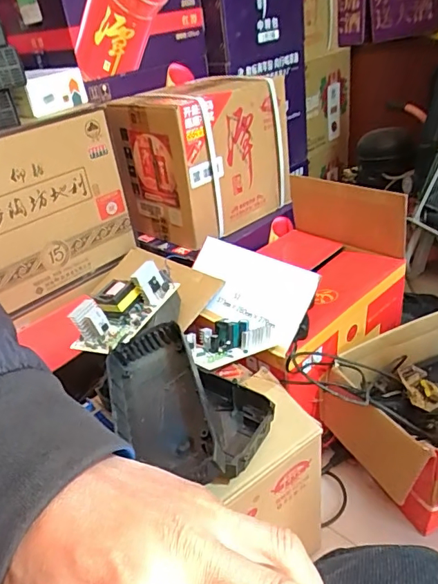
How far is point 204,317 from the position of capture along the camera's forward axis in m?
0.852

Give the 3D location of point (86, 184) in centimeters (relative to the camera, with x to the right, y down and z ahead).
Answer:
(-25.4, -20.6, 89.9)

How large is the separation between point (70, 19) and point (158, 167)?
0.963 ft

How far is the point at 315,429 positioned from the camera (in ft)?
1.942

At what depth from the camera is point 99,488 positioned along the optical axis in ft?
0.706

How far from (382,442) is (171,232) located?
1.875 feet

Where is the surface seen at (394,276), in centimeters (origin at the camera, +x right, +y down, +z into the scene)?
(34.1, -3.0, 90.9)

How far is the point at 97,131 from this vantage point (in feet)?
2.857

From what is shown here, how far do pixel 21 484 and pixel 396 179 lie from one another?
1348 mm

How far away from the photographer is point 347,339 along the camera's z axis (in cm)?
86.4

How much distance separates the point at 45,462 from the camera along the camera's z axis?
218 mm

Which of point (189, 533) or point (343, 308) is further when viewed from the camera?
point (343, 308)

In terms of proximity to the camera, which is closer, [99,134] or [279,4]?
[99,134]

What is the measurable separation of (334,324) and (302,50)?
813 mm

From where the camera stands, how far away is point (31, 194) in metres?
0.826

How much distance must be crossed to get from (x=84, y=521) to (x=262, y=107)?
0.902m

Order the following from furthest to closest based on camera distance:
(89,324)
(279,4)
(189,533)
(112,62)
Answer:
(279,4), (112,62), (89,324), (189,533)

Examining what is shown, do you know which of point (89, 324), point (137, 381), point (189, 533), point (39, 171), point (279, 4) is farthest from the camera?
point (279, 4)

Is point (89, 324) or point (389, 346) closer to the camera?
point (89, 324)

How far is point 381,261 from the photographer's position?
935 mm

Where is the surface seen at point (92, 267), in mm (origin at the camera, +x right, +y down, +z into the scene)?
(-261, -51, 972)

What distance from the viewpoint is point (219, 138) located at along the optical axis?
90.6cm

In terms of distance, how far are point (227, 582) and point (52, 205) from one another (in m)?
0.799
